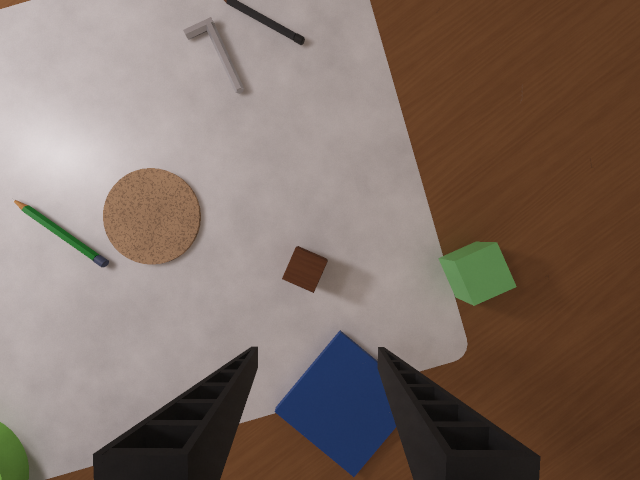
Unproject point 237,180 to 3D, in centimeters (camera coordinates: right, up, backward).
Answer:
(-7.8, 5.6, -29.0)

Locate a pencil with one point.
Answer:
(62,234)

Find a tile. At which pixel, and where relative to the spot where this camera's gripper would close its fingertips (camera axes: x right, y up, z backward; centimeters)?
[341, 404], offset (2.1, -8.8, -11.6)

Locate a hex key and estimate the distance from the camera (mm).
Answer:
(219, 48), 281 mm

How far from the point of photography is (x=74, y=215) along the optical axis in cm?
29.1

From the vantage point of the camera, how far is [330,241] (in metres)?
0.29

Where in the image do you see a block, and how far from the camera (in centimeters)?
[477,272], 25.6 centimeters

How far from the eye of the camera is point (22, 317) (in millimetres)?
292

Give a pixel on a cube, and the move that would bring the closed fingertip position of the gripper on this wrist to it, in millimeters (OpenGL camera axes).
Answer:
(305, 269), offset (-11, 39, -93)

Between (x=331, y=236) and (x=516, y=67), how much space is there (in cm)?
23.6

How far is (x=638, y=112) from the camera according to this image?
290 millimetres

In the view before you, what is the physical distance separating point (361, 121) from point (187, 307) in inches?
9.46

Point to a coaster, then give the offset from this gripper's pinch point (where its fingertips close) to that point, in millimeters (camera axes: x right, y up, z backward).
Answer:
(151, 216), offset (-156, 86, -118)

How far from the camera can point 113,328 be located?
0.957 ft

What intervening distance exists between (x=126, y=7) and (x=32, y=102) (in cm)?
12.5

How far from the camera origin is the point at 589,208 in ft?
0.95

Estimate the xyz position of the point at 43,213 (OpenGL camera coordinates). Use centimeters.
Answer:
(-26.1, 2.5, -29.1)

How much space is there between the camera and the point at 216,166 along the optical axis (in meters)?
0.29

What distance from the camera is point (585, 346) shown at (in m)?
0.29

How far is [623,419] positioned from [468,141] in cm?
30.3
